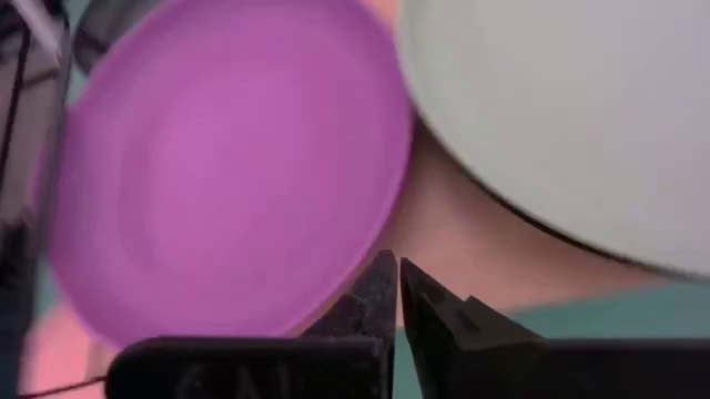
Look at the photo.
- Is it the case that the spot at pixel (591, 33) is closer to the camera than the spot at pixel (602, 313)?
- no
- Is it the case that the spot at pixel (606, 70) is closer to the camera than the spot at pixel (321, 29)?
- yes
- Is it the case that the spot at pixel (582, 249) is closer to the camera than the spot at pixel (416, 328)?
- no
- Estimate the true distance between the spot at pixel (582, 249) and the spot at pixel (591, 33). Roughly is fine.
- approx 4 inches
